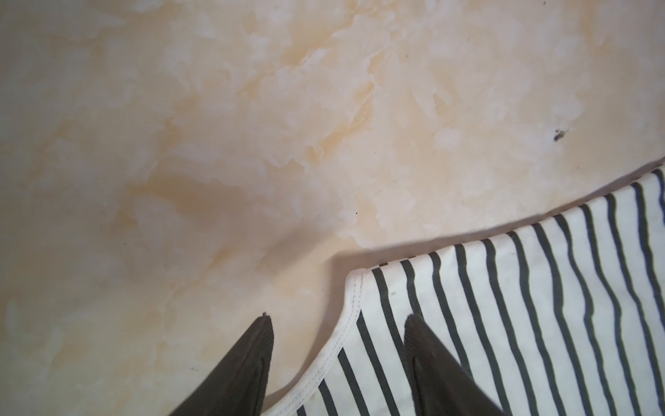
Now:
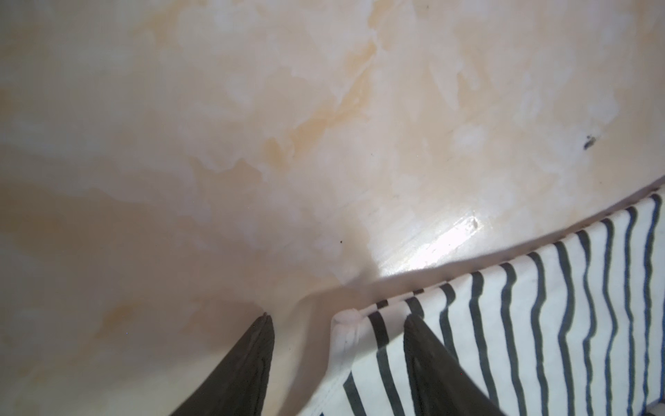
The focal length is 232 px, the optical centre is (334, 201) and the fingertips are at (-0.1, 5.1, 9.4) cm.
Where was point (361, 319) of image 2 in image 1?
[367, 273]
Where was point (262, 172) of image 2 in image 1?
[304, 166]
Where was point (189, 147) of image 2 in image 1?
[263, 153]
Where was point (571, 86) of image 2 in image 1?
[533, 93]
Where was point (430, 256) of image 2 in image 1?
[425, 225]
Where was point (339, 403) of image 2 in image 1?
[355, 341]
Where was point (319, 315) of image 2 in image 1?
[339, 268]
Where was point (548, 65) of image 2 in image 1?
[509, 80]
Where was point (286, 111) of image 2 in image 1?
[318, 128]
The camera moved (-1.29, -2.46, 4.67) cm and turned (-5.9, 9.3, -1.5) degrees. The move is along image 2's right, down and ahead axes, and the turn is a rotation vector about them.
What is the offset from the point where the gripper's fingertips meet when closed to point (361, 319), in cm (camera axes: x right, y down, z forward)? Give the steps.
In image 1: (367, 273)
Lens distortion: small
Without the rotation = (367, 273) rotated by (5.9, -9.3, 1.5) degrees = (327, 247)
Parallax in y = 247 − 319 = -72 px
Pixels from centre = 247 − 201 = 46 px
Depth = (focal length × move down − pixels from centre × move ahead) / parallax = (232 × (-2.46) − 46 × 4.67) / (-72) = (-570.72 − 214.82) / (-72) = -785.54 / (-72) = 10.9 cm
Right of the camera ≈ 1.3 cm
Down from the camera ≈ 5.2 cm
From the fingertips = (right, down, depth) − fingertips = (1.3, 5.2, 10.9) − (-0.1, 5.1, 9.4) = (1.4, 0.1, 1.5) cm
Between the fingers? maybe
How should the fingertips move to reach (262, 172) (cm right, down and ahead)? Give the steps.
In image 1: (304, 166)
Lens distortion: small, but non-square pixels can throw off triangulation
Estimated depth ≈ 8.9 cm
Right of the camera = (x − centre x) × depth / focal length = (262 − 334) × 8.9 / 232 = -2.8 cm
Down from the camera = (y − centre y) × depth / focal length = (172 − 201) × 8.9 / 232 = -1.1 cm
From the fingertips = (right, down, depth) − fingertips = (-2.8, -1.1, 8.9) − (-0.1, 5.1, 9.4) = (-2.7, -6.2, -0.5) cm
Between the fingers? no
